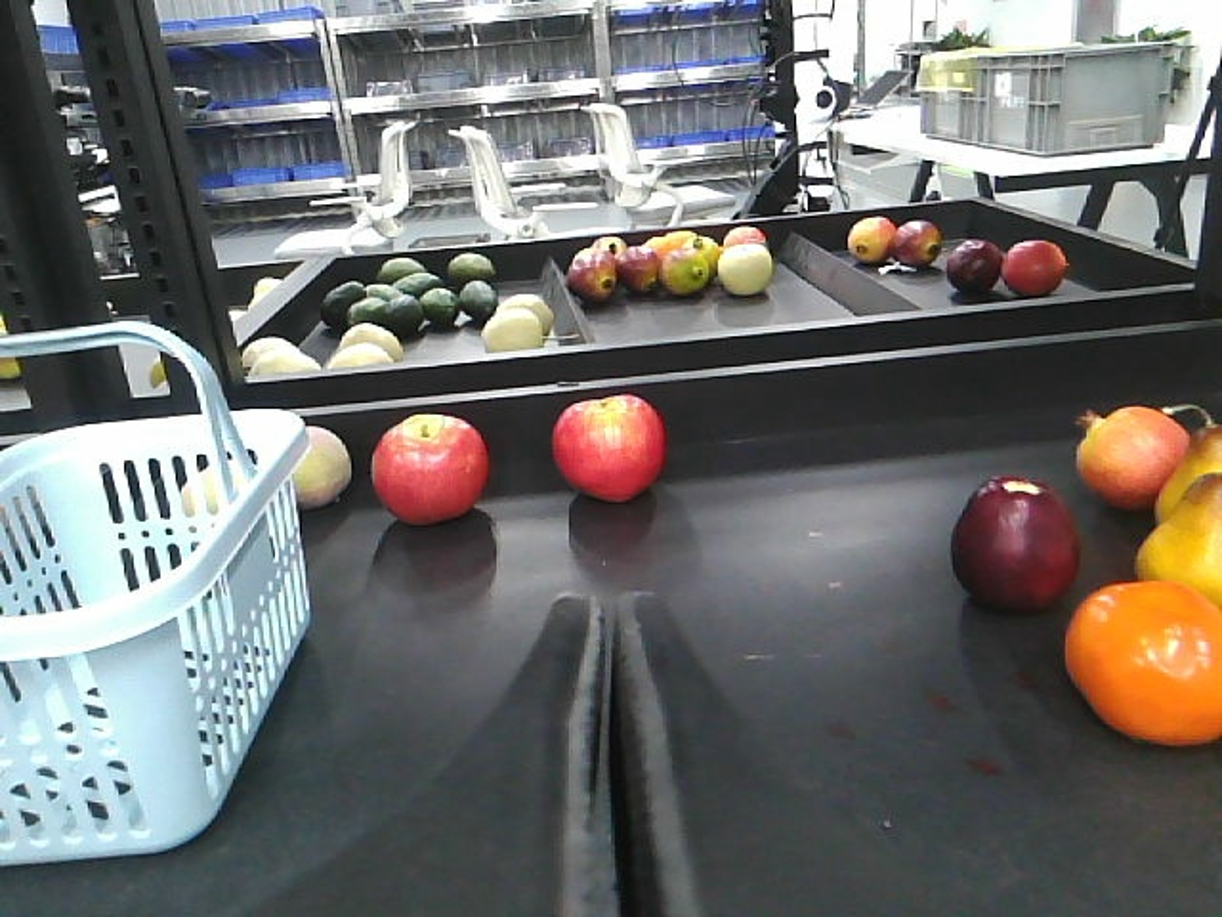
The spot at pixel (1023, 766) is 0.0 cm above the tabletop.
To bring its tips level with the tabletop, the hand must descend 28.1 cm.
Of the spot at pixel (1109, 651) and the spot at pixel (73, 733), the spot at pixel (1109, 651) is lower.
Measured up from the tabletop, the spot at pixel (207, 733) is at 5.6 cm.
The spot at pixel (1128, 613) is 6.3 cm above the tabletop.
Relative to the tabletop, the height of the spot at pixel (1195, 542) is 5.6 cm.
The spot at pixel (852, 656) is 0.0 cm above the tabletop.
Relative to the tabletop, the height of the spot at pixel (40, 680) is 11.8 cm.
